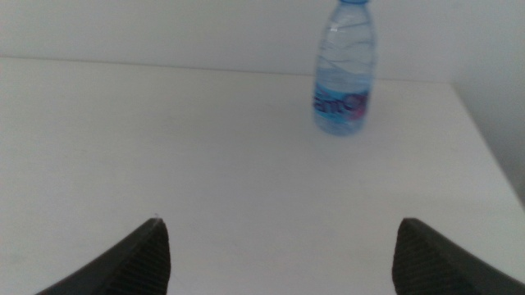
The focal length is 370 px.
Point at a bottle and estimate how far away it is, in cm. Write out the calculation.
Location: (347, 54)
Opposite edges: (317, 64), (372, 69)
Size in the image = sqrt((372 - 317)**2 + (69 - 64)**2) = 55 px
Real size ~ 6.0 cm
Distance from the camera = focal length * real size / size in the image = 370 * 6.0 / 55 = 40.4 cm
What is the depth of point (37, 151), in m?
0.418
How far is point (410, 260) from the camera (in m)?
0.107
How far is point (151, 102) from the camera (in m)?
0.507
